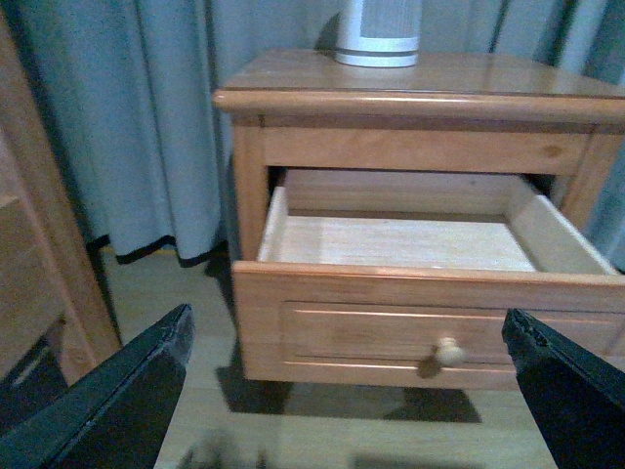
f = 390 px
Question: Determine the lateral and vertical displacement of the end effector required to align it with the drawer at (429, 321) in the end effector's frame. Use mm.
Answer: It's 90 millimetres to the right and 154 millimetres down.

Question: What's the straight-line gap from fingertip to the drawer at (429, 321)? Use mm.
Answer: My estimate: 247 millimetres.

